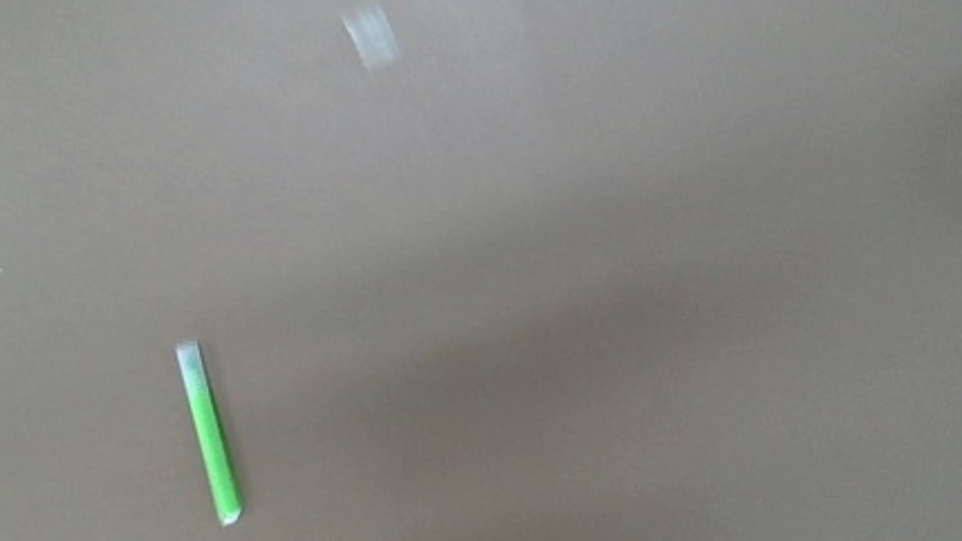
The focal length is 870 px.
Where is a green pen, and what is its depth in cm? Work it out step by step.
Location: (209, 436)
Opposite edges: (186, 341), (234, 523)
Apparent size = √((234 − 186)² + (523 − 341)²) = 188 px
Real size ≈ 13.9 cm
Depth = focal length × real size / apparent size = 870 × 13.9 / 188 = 64.3 cm
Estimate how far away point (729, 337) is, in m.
0.563
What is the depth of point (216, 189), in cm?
57.5
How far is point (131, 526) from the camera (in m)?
0.640
